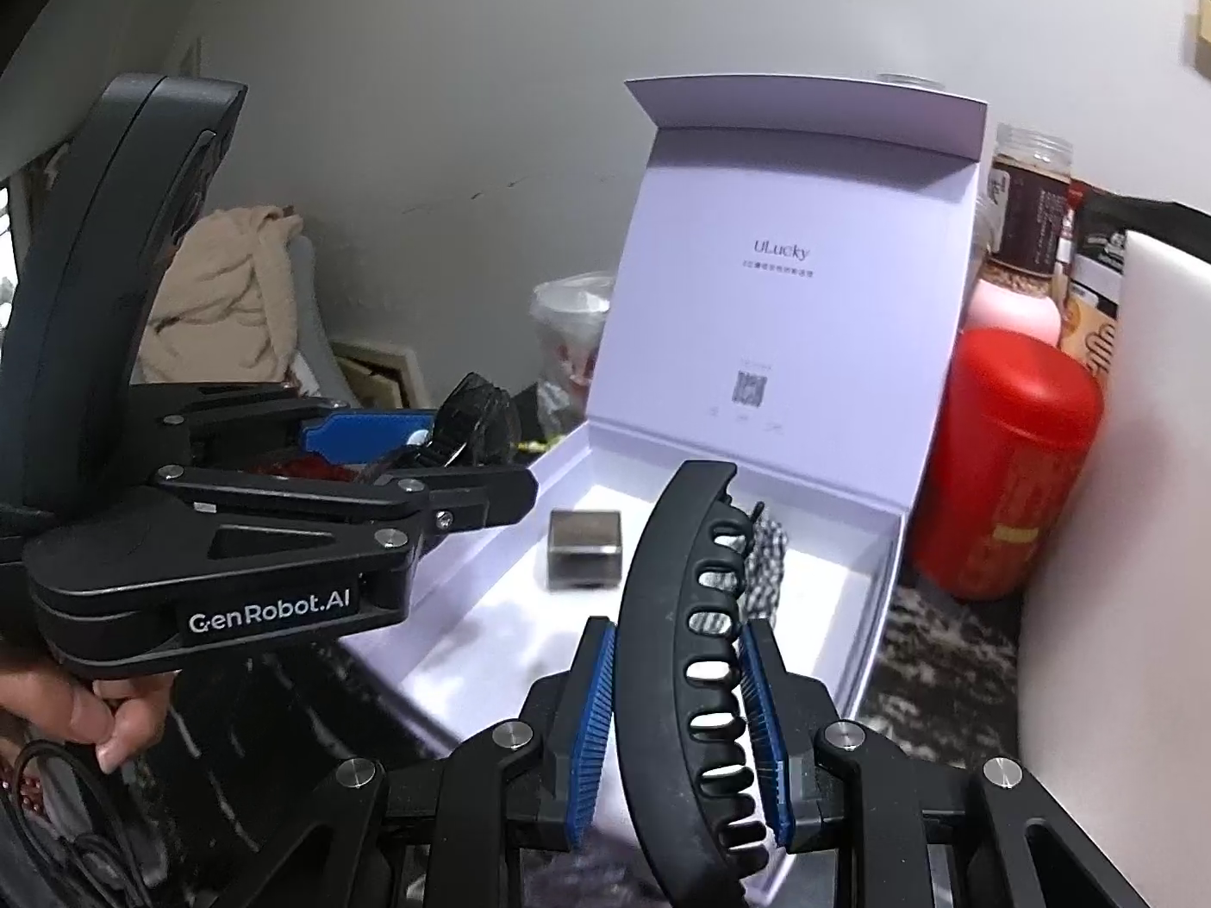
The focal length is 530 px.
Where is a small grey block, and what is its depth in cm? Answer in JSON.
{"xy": [585, 545], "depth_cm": 30.0}
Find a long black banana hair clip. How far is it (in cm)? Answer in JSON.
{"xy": [681, 680], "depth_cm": 10.9}
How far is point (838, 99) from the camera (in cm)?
23.6
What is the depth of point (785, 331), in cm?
30.1
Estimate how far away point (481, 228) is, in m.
0.63
